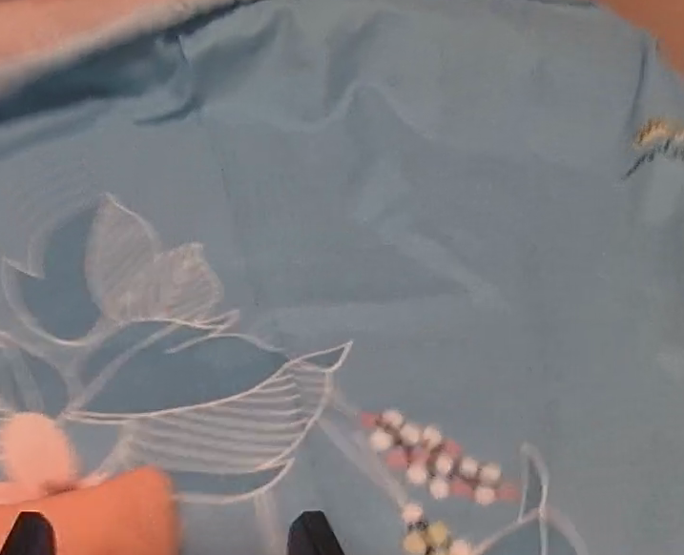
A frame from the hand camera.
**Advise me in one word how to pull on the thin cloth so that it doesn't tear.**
Gently

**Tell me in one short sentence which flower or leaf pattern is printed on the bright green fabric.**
The fabric is blue rather than green, and its pattern has pale outlined leaves or petals with small berry-like dots.

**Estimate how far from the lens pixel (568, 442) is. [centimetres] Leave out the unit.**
23.3

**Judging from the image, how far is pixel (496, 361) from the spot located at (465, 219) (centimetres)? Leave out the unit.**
10.3

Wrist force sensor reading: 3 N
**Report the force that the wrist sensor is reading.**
3 N

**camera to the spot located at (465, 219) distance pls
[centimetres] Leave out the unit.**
33.6

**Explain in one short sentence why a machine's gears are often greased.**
Grease reduces friction and wear between the gear teeth.

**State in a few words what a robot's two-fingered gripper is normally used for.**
Grasping and moving objects

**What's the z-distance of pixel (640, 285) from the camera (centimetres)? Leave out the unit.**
32.9

